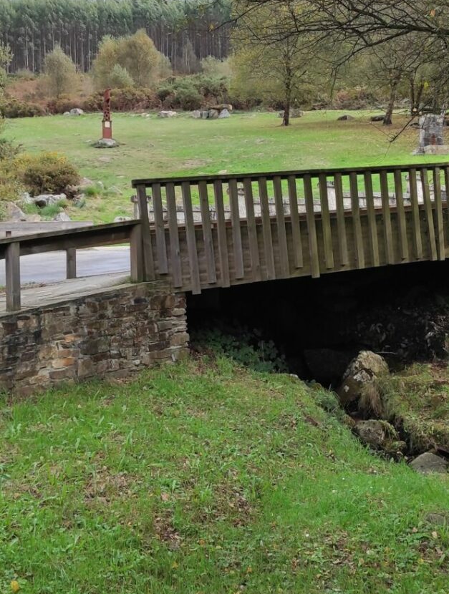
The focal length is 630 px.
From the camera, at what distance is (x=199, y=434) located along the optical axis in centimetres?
643

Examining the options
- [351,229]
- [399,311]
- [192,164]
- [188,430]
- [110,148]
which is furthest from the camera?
[110,148]

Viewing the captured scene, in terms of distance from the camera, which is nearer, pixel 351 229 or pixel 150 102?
pixel 351 229

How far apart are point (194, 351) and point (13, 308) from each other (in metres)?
2.67

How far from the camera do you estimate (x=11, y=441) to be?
19.0 ft

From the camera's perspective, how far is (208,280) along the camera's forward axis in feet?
27.7

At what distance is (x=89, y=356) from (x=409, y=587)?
4461 millimetres

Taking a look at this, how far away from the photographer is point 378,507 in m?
5.33

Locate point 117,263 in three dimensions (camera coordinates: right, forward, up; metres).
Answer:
(-2.08, 12.41, 0.67)

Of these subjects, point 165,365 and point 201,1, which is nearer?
point 201,1

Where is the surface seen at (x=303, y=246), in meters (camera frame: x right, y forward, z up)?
(1.15, 9.11, 0.73)

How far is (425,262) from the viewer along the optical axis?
1195 centimetres

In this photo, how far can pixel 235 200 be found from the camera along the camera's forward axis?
27.9 ft

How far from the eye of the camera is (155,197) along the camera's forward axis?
8023mm

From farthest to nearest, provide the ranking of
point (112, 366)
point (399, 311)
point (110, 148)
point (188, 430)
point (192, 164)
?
point (110, 148), point (192, 164), point (399, 311), point (112, 366), point (188, 430)

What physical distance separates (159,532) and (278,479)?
1.47m

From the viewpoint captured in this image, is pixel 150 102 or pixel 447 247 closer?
pixel 447 247

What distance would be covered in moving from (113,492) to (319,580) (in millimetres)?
1782

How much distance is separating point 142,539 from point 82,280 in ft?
18.2

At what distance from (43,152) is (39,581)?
2828 cm

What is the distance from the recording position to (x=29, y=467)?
5372 mm

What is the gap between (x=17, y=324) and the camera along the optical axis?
6895 mm

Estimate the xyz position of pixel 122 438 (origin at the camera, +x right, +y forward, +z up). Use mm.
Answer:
(-975, 6095, -1347)
